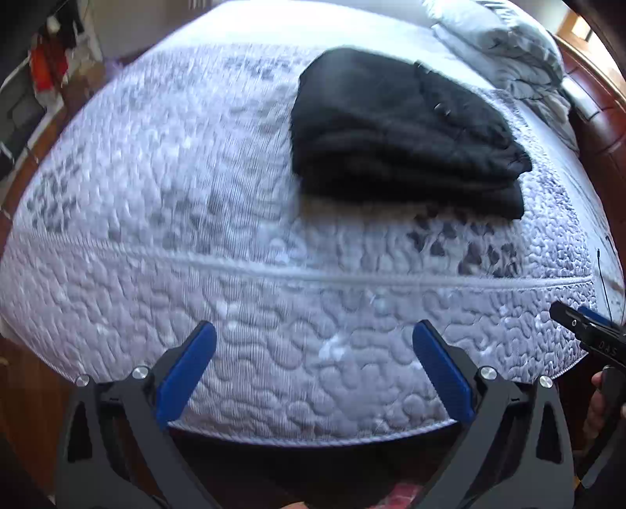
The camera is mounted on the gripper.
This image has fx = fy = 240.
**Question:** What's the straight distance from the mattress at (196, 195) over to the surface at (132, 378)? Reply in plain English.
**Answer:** Between the mattress at (196, 195) and the surface at (132, 378), the distance is 20.1 centimetres.

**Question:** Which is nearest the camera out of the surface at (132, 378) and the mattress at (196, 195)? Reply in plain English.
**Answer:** Looking at the surface at (132, 378) and the mattress at (196, 195), what sits nearer the lens is the surface at (132, 378).

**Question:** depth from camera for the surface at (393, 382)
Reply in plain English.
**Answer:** The camera sees the surface at (393, 382) at a depth of 18.5 centimetres.

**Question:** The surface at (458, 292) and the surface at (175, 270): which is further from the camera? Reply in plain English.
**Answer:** Of the surface at (458, 292) and the surface at (175, 270), the one sitting further away is the surface at (458, 292).

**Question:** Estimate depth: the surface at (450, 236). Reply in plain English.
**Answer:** The surface at (450, 236) sits 24.7 centimetres from the camera.

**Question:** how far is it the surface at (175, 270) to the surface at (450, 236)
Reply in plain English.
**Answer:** The distance from the surface at (175, 270) to the surface at (450, 236) is 29.1 centimetres.

